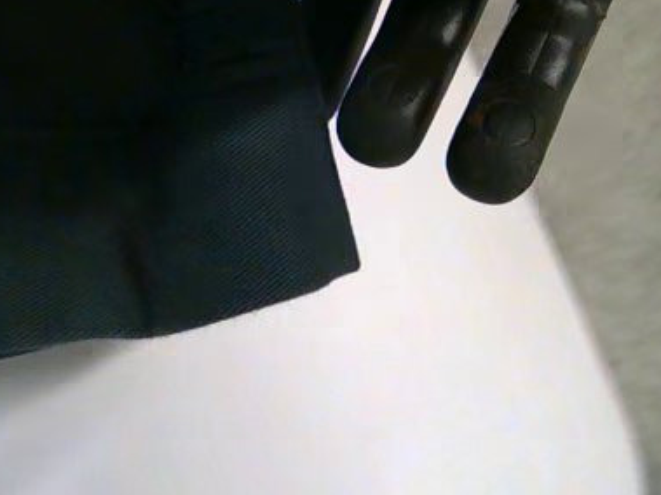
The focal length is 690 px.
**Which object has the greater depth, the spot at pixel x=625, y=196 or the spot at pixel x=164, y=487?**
The farther one is the spot at pixel x=625, y=196.

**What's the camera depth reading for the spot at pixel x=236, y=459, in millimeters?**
I'd say 240 mm.

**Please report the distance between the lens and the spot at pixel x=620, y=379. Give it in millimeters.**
The depth is 659 mm.

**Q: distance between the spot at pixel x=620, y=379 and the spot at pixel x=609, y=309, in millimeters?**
I get 68 mm.

